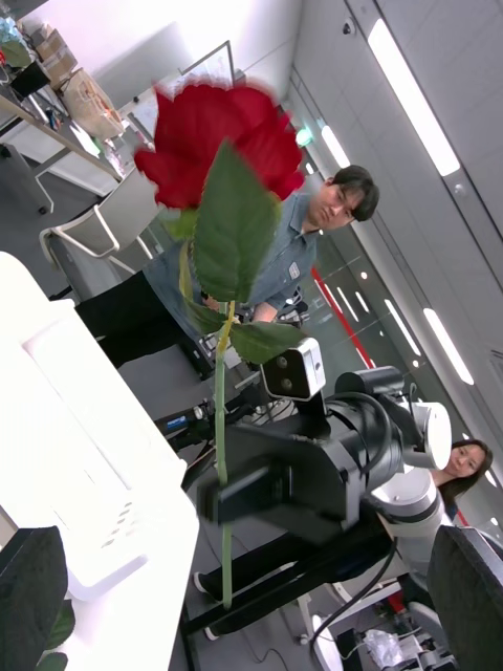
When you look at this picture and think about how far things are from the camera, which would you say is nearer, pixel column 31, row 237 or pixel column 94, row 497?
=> pixel column 94, row 497
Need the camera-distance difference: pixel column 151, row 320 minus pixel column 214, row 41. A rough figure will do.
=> -1.7m
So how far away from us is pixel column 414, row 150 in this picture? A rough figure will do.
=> 3.4m
